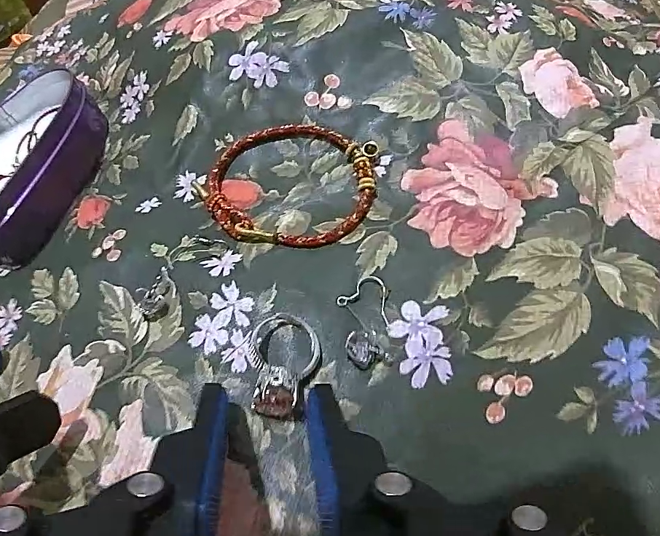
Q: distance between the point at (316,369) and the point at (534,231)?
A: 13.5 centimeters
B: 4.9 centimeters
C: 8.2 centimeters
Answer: C
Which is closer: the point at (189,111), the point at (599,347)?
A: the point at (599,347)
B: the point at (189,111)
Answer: A
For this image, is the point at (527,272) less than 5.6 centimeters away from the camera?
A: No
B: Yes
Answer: A
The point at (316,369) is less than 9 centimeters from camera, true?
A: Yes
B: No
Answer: B
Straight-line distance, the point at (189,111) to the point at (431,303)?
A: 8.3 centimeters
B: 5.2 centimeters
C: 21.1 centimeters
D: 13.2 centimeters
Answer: D
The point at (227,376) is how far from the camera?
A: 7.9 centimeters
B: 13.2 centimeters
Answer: B
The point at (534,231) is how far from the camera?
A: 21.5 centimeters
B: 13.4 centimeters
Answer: B
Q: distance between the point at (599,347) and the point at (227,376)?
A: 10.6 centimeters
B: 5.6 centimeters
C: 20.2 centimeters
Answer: A
